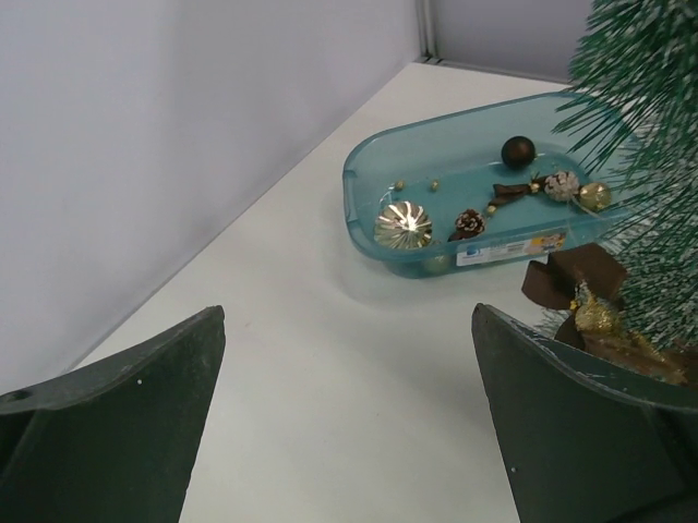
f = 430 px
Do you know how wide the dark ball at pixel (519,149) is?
45 millimeters

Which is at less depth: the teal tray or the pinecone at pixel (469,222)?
the pinecone

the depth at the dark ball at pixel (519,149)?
607 millimeters

